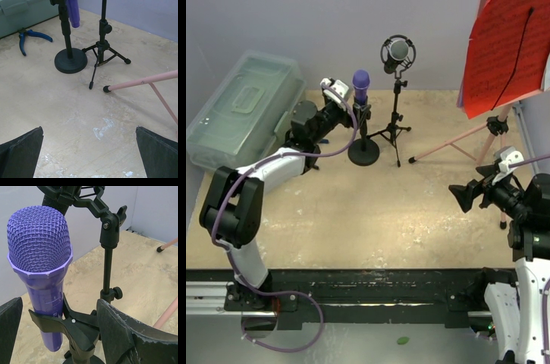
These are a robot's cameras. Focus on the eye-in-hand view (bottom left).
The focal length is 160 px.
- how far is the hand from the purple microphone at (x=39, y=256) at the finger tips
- approx. 54 mm
